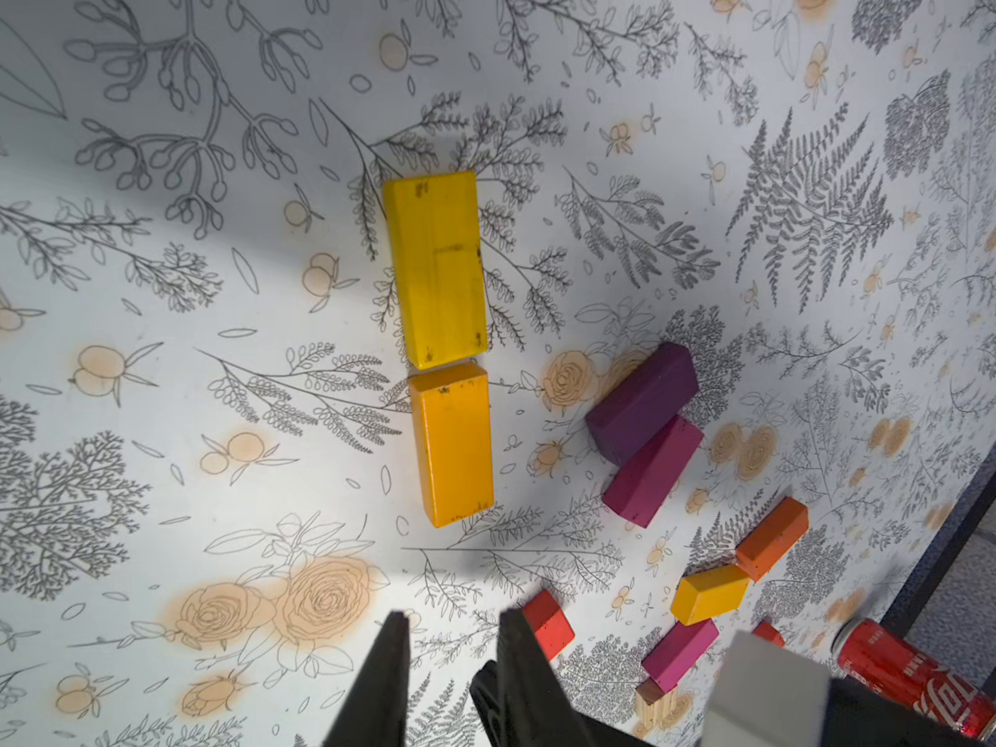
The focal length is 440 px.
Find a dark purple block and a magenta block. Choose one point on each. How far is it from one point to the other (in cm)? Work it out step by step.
Dark purple block: pixel (645, 400), depth ≈ 21.3 cm
Magenta block: pixel (684, 645), depth ≈ 32.1 cm
Gap in the image plane ≈ 19.0 cm
Depth gap = 32.1 - 21.3 = 10.8 cm
Total distance = √(gap in the image plane² + depth gap²) = √(19.0² + 10.8²) = 21.9 cm
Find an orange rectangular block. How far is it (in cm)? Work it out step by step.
Pixel: (787, 524)
Opposite edges: (742, 569), (805, 505)
Apparent size = √((805 - 742)² + (569 - 505)²) = 90 px
True size ≈ 6.6 cm
Distance = focal length × true size / apparent size = 440 × 6.6 / 90 = 32.3 cm
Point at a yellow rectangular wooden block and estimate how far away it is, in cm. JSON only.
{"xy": [431, 204], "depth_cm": 13.8}
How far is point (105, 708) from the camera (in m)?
0.16
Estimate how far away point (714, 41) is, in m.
0.18
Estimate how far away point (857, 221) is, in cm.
26.2
